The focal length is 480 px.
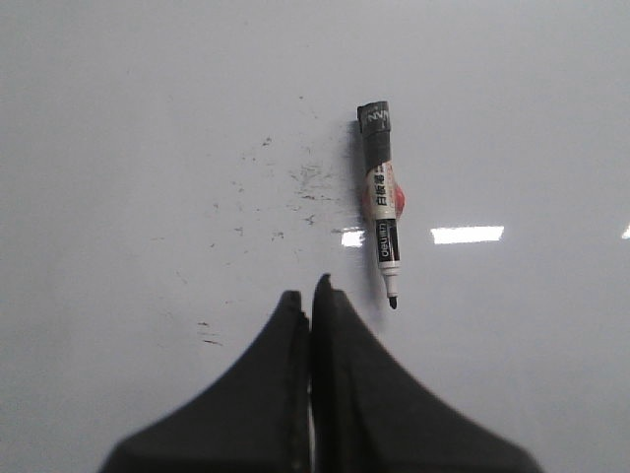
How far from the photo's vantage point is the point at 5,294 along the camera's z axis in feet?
1.093

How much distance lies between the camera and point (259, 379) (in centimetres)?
7.9

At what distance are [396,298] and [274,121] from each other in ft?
0.497

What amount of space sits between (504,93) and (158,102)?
0.825 feet

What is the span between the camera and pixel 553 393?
1.078 feet

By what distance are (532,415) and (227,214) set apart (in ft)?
0.812

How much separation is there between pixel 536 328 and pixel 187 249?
9.75 inches

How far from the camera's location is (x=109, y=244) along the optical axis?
33.7 cm

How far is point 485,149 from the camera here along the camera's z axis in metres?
0.351

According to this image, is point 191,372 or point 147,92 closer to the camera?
point 191,372

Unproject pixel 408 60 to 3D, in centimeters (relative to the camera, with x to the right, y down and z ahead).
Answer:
(6.8, -11.4, 35.7)

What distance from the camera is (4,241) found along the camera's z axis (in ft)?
1.105

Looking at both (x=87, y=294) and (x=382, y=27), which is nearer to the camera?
(x=87, y=294)

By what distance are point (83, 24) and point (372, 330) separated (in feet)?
0.991

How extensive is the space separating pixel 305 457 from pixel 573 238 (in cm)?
33.1

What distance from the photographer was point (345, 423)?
0.073 m

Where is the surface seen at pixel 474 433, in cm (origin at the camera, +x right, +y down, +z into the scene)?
(2.1, 2.9, 6.5)

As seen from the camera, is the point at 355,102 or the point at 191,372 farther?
the point at 355,102

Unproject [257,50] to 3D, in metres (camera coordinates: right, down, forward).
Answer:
(-0.043, -0.120, 0.355)

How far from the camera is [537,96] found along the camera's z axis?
356 millimetres

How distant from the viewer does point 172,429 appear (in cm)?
6.2
